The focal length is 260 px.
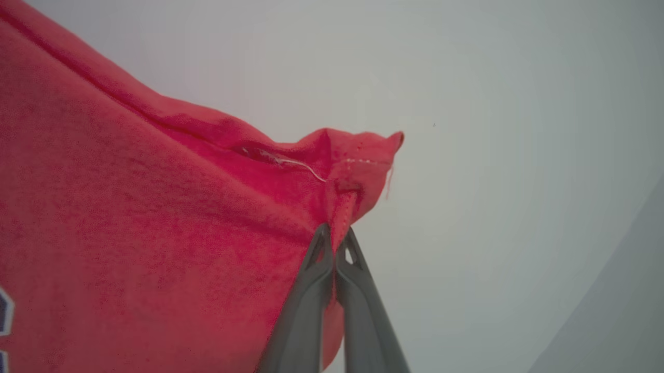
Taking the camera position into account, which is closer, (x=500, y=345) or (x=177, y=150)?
(x=177, y=150)

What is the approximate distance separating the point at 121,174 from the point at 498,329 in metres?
0.406

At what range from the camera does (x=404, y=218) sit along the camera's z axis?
0.297 metres

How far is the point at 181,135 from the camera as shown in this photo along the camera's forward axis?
0.166 metres

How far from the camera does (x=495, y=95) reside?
273 millimetres

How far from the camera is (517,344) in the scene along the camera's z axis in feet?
0.993

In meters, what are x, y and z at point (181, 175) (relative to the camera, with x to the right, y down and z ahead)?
(-0.093, -0.006, 0.158)

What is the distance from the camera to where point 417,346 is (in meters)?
0.294

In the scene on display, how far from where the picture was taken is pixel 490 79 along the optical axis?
271 millimetres

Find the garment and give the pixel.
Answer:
(156,233)

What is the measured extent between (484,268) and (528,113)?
0.183 m

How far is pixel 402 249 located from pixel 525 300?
0.165 metres

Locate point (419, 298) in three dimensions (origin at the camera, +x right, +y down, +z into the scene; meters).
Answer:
(0.102, 0.130, 0.294)

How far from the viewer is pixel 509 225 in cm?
29.9

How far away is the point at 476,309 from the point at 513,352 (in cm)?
7.2

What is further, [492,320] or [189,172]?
[492,320]

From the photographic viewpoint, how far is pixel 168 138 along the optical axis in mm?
160
